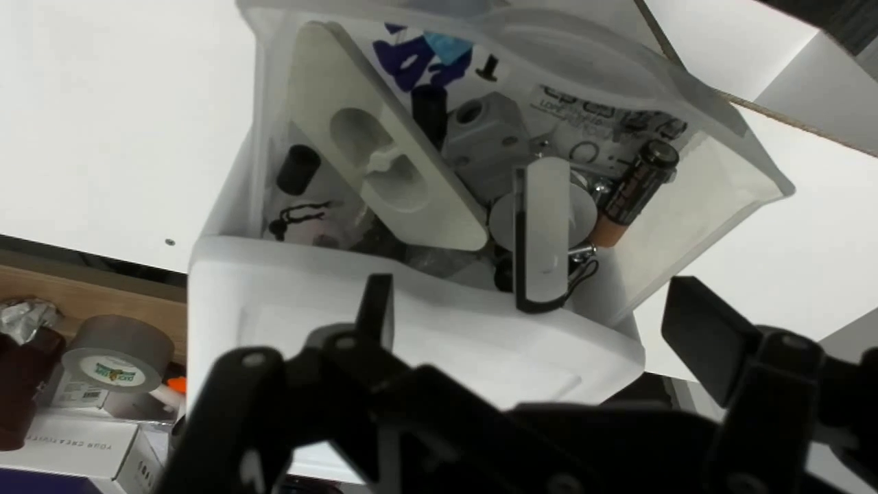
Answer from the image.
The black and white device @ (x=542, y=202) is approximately two centimetres in width.
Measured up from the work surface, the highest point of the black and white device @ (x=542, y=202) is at sixteen centimetres.
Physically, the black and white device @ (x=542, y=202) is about five centimetres in length.
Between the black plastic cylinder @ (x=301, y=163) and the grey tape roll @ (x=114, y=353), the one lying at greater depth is the grey tape roll.
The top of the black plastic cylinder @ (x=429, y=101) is twelve centimetres above the work surface.
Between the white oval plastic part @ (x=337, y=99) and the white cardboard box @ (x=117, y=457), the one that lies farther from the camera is the white cardboard box.
